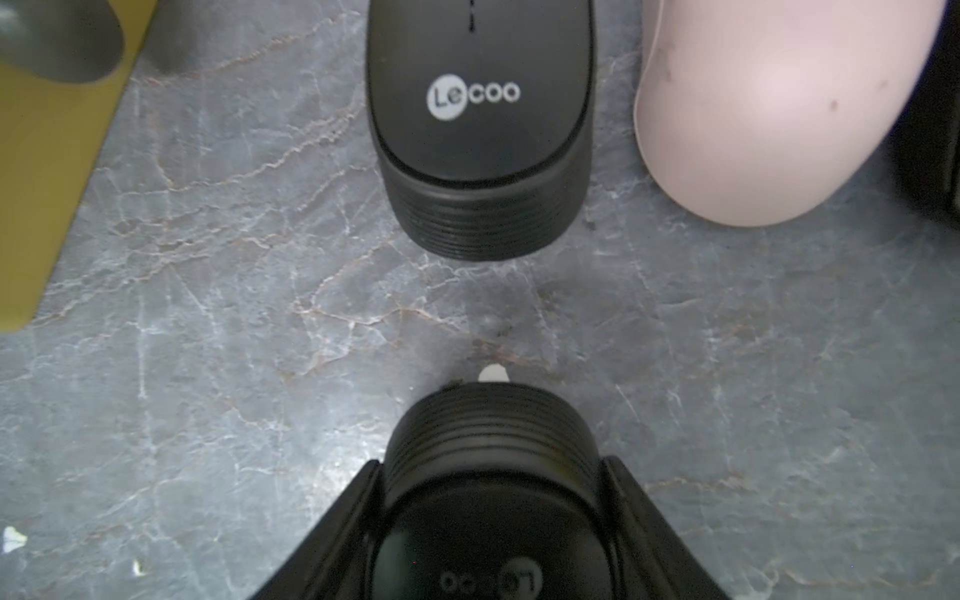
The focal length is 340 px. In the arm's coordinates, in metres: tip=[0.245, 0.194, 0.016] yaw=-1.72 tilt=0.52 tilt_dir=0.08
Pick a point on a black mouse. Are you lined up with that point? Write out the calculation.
Black mouse: pixel (481, 71)
Spot straight below the gripper: (488, 484)
Error right in the image ≈ 0.001 m
Error up in the image ≈ 0.094 m
Image right, in the arm's axes = (cos(yaw), sin(yaw)) = (cos(-1.72), sin(-1.72)) = (-0.149, -0.989)
Image up, in the arm's axes = (-sin(yaw), cos(yaw)) = (0.989, -0.149)
Move = error right × image right + error up × image up = 0.001 × (-0.149, -0.989) + 0.094 × (0.989, -0.149) = (0.093, -0.015) m
New position = tip + move = (0.245, 0.194) + (0.093, -0.015) = (0.338, 0.179) m
Distance to move = √(0.093² + (-0.015)²) = 0.094 m
Lined up (within 0.02 m)? 0.094 ≥ 0.02, so no
